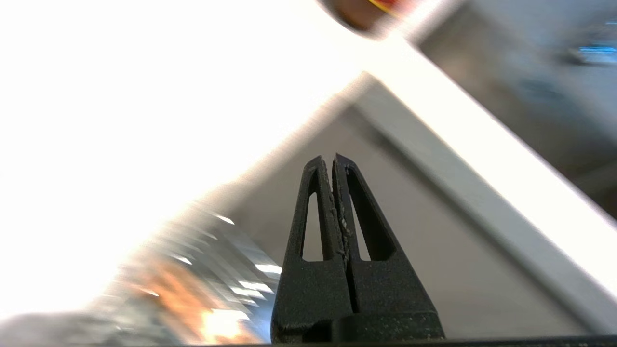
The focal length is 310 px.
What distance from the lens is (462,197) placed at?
32.1 cm

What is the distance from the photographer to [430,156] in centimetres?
31.2

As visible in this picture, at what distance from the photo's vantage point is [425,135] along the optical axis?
0.30 meters

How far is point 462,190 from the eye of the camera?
0.32 metres

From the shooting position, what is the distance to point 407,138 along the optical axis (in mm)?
314

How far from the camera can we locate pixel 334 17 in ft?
1.02

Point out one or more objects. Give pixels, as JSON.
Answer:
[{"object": "rack", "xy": [192, 289]}]

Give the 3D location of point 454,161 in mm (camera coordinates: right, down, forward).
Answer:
(141, -15, 302)

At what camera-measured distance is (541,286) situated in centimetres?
33.1

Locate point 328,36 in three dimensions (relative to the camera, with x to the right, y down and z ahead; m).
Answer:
(0.018, -0.134, 0.299)

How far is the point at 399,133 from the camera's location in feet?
1.03
